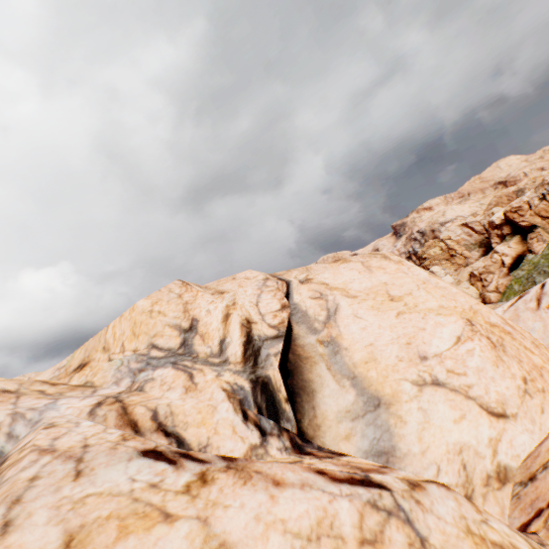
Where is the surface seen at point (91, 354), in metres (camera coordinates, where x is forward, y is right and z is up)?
(8.98, -5.29, -2.31)

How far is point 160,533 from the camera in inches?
117

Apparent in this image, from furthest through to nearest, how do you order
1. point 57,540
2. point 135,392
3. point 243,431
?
point 135,392 → point 243,431 → point 57,540

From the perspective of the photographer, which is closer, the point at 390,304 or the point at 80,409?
the point at 80,409

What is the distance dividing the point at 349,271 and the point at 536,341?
22.5 ft

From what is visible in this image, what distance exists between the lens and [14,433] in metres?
4.55

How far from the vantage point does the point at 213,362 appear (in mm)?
7659

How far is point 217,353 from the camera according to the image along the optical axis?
792 cm

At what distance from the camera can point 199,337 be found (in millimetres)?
8119

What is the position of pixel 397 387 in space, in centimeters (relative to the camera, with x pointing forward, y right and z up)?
(898, 337, -313)

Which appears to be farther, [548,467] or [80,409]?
[548,467]

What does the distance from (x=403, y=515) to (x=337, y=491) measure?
0.78 meters

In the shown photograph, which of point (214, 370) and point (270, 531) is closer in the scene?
point (270, 531)

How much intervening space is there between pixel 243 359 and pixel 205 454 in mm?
3449

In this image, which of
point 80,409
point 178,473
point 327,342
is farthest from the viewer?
point 327,342

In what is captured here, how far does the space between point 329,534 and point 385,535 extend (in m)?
0.67

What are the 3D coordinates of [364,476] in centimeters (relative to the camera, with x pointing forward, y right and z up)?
(446, 121, -276)

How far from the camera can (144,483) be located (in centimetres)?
365

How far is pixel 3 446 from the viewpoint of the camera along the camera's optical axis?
4.36 metres

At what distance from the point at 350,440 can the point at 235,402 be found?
3.41 meters

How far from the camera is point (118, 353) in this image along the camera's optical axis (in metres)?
8.38

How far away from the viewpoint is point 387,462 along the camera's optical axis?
25.6 feet

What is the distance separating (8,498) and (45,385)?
3791 millimetres
